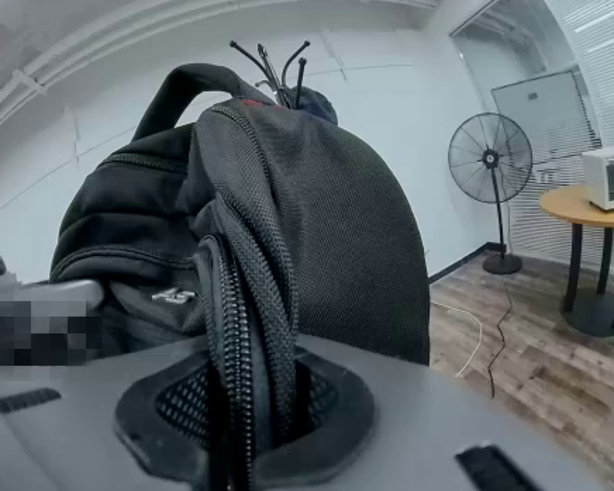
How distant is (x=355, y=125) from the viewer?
1.660 metres

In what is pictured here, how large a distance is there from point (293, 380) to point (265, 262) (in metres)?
0.051

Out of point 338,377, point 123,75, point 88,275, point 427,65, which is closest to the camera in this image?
point 338,377

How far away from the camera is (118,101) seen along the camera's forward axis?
3.577 feet

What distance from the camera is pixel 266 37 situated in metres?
1.348

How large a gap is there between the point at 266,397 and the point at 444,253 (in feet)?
8.249

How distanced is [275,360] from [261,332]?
1.3 centimetres

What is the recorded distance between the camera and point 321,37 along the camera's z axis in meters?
1.472

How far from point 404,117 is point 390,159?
46.8 centimetres

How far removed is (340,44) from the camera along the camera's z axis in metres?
1.524

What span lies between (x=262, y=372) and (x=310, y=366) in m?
0.019

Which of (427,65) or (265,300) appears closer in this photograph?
(265,300)

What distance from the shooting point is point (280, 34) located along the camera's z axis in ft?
4.511

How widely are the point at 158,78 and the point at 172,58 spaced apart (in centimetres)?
22.3

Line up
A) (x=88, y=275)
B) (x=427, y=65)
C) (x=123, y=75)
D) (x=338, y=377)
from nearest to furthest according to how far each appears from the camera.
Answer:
(x=338, y=377)
(x=88, y=275)
(x=123, y=75)
(x=427, y=65)

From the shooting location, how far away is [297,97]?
562mm

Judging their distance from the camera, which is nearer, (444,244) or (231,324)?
(231,324)

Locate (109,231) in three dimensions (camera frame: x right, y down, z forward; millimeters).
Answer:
(-147, -9, 116)

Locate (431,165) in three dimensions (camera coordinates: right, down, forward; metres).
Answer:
(1.230, -0.742, 1.917)

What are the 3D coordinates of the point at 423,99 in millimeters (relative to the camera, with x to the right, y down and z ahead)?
(1227, -1407, 1803)

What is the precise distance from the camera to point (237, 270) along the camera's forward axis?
87 mm

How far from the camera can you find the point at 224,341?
76 mm

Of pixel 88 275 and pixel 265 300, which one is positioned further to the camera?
pixel 88 275
